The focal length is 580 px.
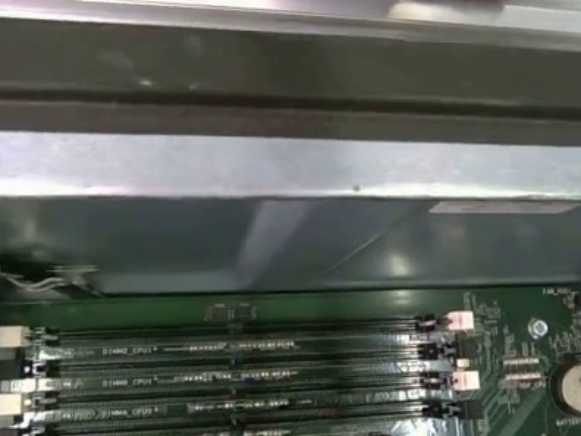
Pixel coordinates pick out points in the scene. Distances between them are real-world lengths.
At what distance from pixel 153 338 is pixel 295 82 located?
15.3cm

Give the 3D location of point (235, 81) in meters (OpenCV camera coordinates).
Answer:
(-0.006, -0.014, 0.062)

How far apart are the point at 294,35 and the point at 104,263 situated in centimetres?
11.2

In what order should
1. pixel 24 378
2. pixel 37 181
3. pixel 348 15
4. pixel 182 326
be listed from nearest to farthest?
1. pixel 37 181
2. pixel 24 378
3. pixel 182 326
4. pixel 348 15

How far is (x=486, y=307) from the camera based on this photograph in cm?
22.2

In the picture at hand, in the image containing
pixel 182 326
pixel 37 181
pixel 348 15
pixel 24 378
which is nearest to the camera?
pixel 37 181

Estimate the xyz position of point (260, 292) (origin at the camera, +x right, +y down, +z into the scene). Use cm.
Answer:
(-1.0, 2.6, 20.1)

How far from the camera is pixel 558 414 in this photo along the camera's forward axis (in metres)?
0.216

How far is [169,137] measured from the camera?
0.061 m

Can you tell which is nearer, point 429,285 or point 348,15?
point 429,285

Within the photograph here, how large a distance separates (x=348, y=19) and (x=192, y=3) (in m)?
0.069

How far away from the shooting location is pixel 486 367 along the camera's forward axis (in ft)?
0.709

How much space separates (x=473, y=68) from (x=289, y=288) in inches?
5.46

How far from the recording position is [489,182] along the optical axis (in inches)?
2.61

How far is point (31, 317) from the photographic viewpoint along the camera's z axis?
0.635 feet

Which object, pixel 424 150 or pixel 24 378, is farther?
pixel 24 378

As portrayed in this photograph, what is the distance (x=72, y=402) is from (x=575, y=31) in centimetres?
28.0

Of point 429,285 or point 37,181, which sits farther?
point 429,285

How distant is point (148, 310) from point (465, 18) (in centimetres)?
19.9

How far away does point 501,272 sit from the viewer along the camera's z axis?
7.65 inches

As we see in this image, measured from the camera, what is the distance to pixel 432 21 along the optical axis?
27.7cm

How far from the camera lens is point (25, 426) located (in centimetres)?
17.2

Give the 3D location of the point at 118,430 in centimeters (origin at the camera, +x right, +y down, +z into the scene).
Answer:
(-5.7, 7.1, 18.9)
